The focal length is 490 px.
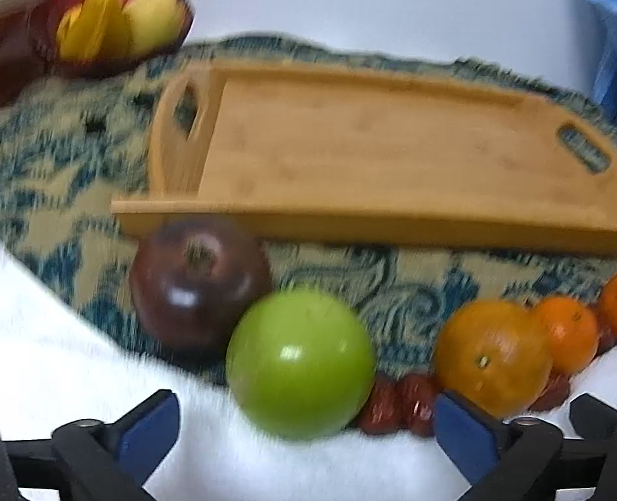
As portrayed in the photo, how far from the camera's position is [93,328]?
218mm

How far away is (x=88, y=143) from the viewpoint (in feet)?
1.183

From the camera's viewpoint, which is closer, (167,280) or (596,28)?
(167,280)

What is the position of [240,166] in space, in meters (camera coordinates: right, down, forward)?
(-0.046, -0.057, 0.325)

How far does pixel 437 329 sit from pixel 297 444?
10.0 cm

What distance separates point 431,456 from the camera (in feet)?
0.615

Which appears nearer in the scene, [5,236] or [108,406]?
[108,406]

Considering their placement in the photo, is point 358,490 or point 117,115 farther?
point 117,115

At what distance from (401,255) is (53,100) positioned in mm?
421

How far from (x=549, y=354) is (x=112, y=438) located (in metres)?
0.177

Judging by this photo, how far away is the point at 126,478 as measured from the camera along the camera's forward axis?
7.3cm

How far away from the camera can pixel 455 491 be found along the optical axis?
0.173m

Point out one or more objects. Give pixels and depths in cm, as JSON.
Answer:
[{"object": "green apple", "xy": [301, 363], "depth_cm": 16.8}, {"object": "dark red apple", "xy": [199, 285], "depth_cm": 19.9}]

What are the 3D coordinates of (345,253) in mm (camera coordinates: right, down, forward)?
(21, 2, 277)

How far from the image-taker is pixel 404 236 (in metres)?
0.277

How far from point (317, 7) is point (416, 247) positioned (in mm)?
628

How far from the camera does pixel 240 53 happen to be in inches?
24.10

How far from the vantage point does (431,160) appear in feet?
1.176
